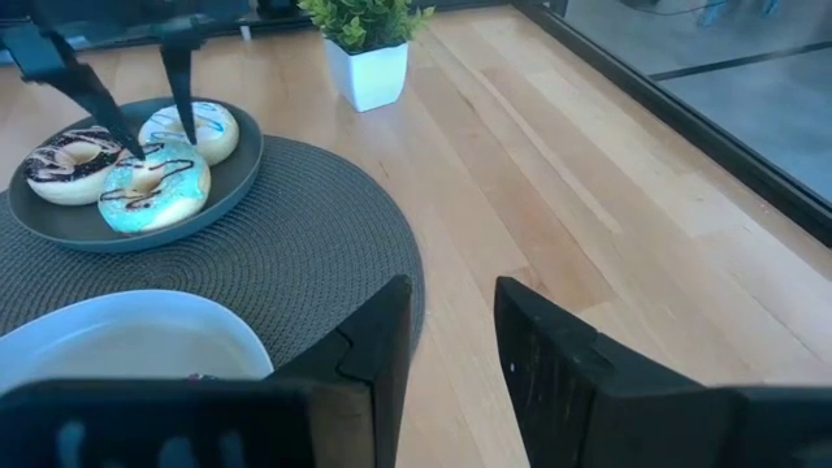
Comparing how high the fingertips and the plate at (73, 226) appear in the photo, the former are lower.
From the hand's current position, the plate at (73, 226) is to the left.
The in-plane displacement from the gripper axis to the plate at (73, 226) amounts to 11.3 inches to the left and 2.2 inches down.
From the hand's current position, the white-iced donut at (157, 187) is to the left.
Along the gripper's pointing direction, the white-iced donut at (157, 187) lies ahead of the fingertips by 8.8 inches.
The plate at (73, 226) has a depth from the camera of 13.3 inches.
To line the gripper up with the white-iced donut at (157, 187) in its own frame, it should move 8.3 inches to the left and 0.9 inches down.
